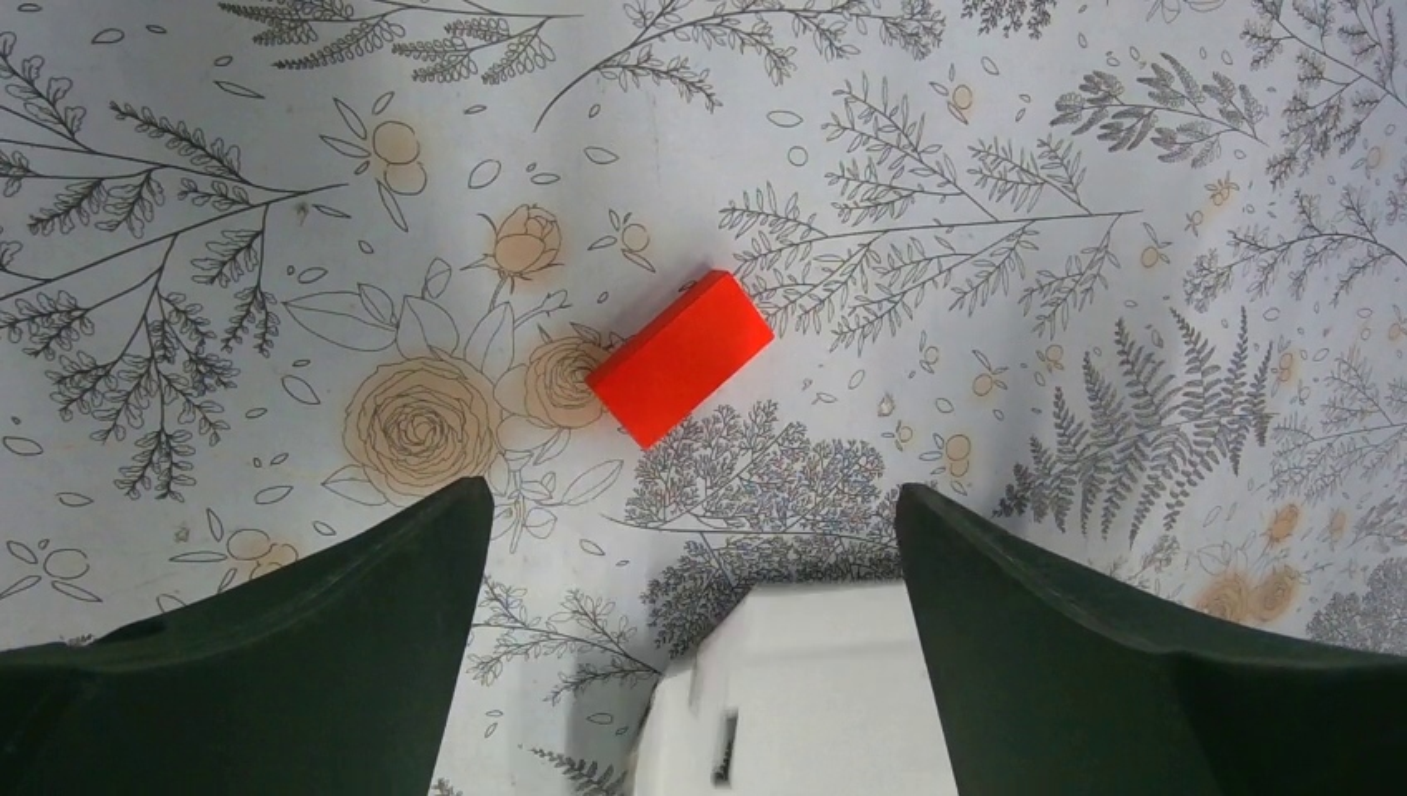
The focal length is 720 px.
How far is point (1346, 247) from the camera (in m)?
0.314
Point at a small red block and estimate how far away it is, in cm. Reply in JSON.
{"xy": [652, 382], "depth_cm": 19.6}
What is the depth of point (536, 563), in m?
0.208
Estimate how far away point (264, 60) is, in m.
0.159
